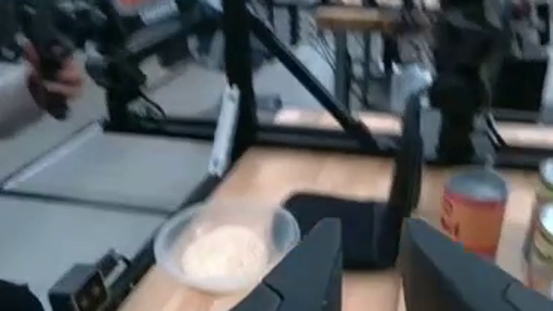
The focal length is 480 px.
Query: Distance of the spot at (x=144, y=212) from the lens? (Unit: metres) Leave out the unit.
Result: 2.341
Query: Hey, which is nearer the camera, the spot at (x=324, y=276) or the spot at (x=30, y=110)?
Result: spot at (x=324, y=276)
Query: Need depth of the spot at (x=466, y=11) from the camera. (Unit: metres) Leave out the unit.
Result: 0.565
Query: Is it the spot at (x=94, y=195) or the spot at (x=232, y=113) that's closer to the camera?
Result: spot at (x=232, y=113)
Query: The spot at (x=49, y=229) closer than 5 m to the lens?
Result: Yes
Query: For the log: distance between the spot at (x=324, y=276) and the spot at (x=144, y=212)? (Unit: metres) Leave out the unit.
Result: 2.363
Query: How far does the spot at (x=30, y=110) sit from the spot at (x=466, y=11)? (Unit: metres) Leave out the unit.
Result: 0.594
